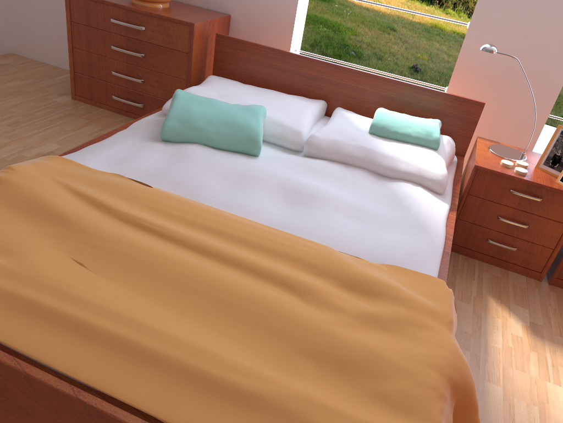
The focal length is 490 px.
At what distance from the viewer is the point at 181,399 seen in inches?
38.5

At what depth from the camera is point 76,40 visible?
2787 millimetres

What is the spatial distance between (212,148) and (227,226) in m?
0.59

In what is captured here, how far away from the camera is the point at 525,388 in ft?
5.15

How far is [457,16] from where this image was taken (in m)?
4.25

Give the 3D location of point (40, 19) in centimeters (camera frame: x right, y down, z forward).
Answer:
(-163, -130, 331)

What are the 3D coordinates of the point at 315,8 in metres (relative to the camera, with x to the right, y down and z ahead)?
(0.31, -1.89, 4.54)

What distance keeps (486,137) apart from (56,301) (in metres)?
2.27

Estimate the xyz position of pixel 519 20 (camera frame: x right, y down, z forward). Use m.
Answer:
(1.13, -0.91, 2.31)

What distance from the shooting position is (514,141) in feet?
8.39

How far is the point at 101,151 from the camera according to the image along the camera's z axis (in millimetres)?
1799

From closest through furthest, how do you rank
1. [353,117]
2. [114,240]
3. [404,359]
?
[404,359] → [114,240] → [353,117]

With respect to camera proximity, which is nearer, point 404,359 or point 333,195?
point 404,359

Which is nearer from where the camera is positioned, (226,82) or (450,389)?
(450,389)

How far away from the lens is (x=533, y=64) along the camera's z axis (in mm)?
2373

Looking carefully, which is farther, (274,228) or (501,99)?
(501,99)

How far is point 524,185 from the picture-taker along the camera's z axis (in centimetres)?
196

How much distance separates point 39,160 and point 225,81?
43.9 inches

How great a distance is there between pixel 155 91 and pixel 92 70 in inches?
16.9

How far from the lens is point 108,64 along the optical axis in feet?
9.12

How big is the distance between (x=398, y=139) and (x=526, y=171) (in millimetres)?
531

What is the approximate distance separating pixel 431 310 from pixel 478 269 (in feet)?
3.09

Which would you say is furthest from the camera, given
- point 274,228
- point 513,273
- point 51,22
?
point 51,22
